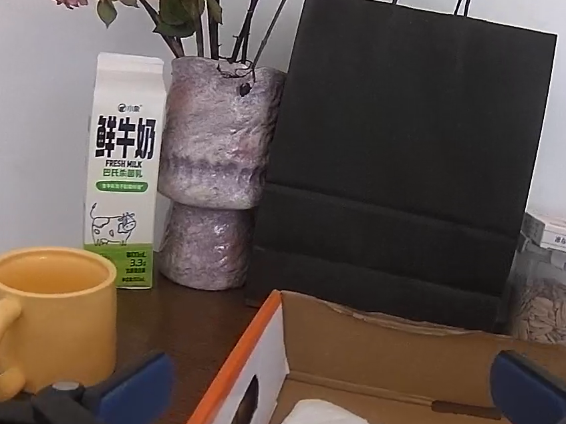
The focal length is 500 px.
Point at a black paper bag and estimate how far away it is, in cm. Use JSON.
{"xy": [407, 137], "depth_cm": 46.5}
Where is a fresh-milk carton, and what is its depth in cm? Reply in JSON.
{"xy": [129, 86], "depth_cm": 43.6}
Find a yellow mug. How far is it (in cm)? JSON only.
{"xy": [47, 324], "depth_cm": 26.9}
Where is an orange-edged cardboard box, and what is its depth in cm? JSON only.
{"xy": [396, 372], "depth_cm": 36.8}
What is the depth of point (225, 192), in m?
0.488
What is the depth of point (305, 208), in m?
0.490
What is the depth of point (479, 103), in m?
0.447
